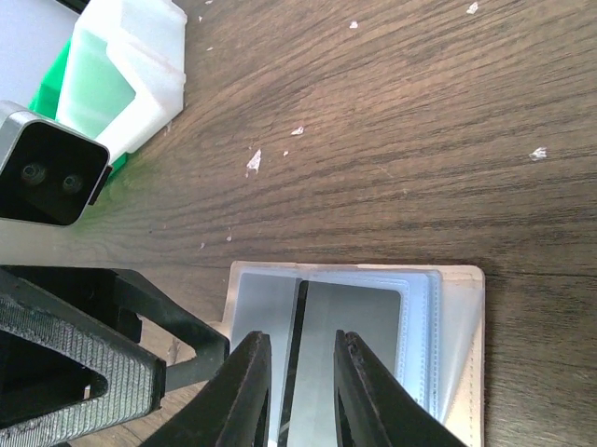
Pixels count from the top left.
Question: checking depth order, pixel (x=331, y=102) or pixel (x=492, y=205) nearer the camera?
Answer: pixel (x=492, y=205)

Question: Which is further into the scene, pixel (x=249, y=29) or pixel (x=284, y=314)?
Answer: pixel (x=249, y=29)

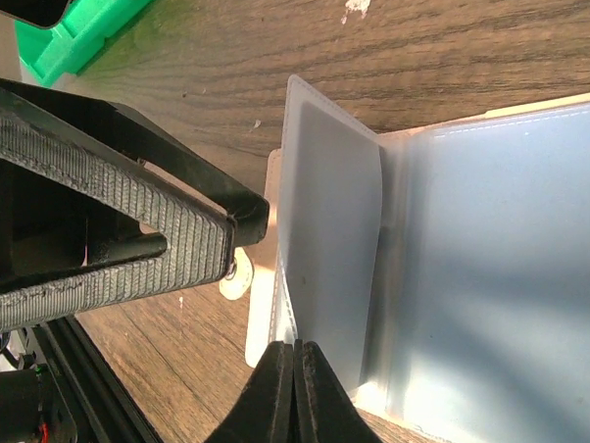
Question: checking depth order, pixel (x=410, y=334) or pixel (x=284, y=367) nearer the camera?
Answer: pixel (x=284, y=367)

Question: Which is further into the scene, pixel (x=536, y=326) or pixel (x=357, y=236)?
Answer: pixel (x=357, y=236)

